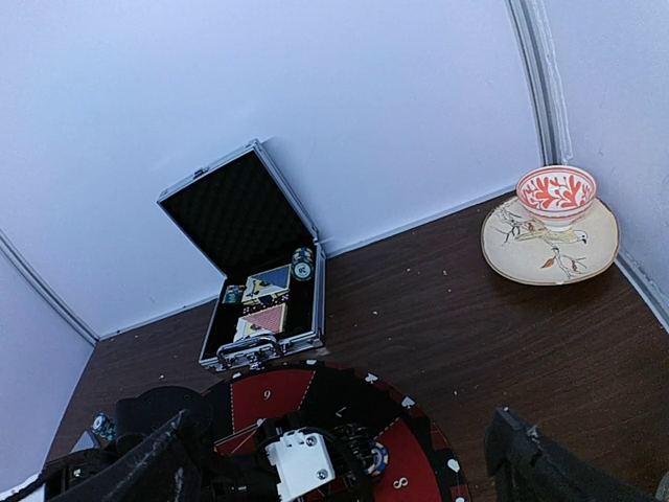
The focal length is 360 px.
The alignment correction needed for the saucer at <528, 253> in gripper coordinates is 24.7 cm right and 9.0 cm down.
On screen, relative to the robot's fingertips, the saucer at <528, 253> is higher.
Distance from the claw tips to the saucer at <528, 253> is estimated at 41.8 cm.
